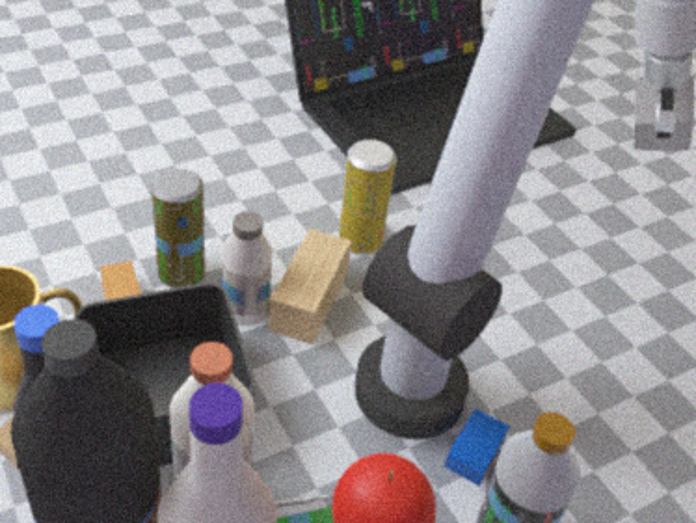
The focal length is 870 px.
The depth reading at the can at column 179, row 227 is 88.7 cm.
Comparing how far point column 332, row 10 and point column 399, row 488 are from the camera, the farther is point column 332, row 10.
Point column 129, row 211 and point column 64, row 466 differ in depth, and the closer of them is point column 64, row 466.
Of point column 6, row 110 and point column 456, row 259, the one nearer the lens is point column 456, row 259.
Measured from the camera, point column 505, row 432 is 83.4 cm away.
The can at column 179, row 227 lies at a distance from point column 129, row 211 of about 17.7 cm.
